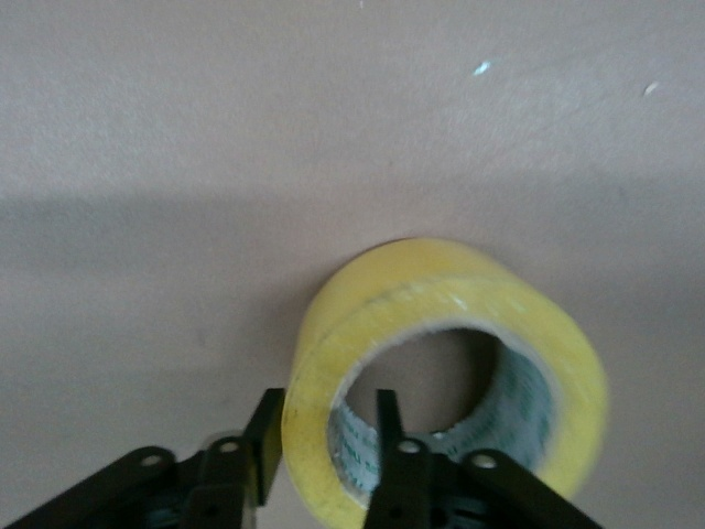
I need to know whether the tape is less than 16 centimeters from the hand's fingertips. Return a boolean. True
